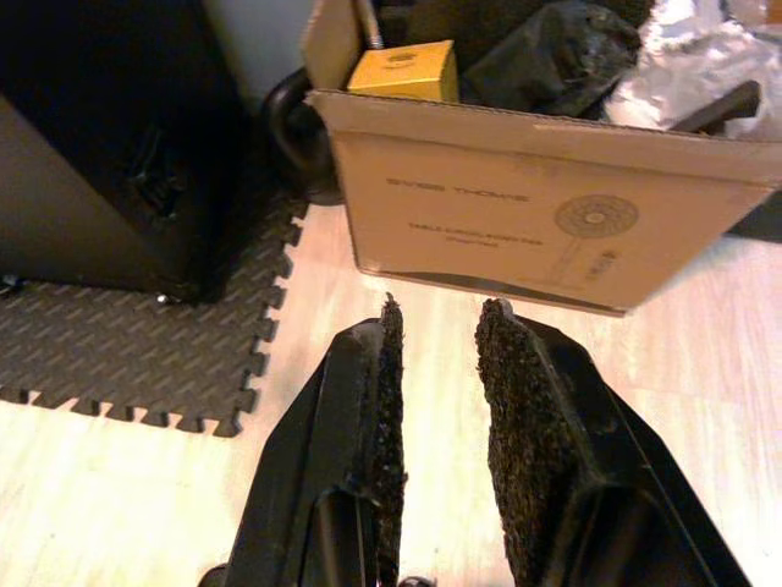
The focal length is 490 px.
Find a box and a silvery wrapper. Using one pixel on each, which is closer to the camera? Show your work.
Box: pixel (413, 72), depth ~ 46.8 cm
Silvery wrapper: pixel (699, 54), depth ~ 40.0 cm
Comparison: 40.0 < 46.8
Answer: silvery wrapper
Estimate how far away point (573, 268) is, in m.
0.611
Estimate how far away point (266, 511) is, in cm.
6.2
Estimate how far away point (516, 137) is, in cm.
42.0
